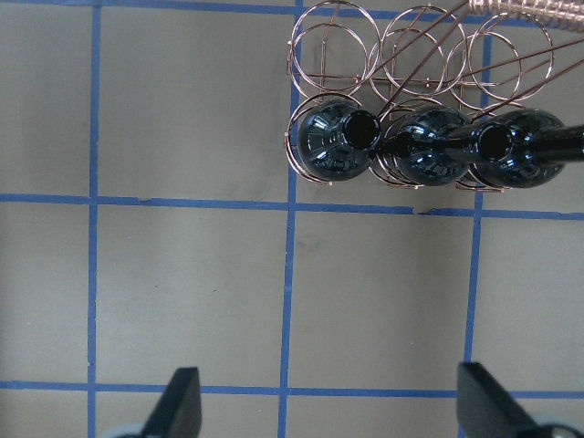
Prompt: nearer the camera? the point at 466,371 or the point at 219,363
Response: point at 466,371

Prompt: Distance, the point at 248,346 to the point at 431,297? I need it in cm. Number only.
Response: 24.3

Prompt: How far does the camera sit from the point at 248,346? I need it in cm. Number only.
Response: 54.0

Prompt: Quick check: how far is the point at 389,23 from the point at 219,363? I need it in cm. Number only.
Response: 47.8

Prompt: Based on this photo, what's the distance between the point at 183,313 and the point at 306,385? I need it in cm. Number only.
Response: 18.3

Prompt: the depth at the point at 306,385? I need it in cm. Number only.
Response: 54.6

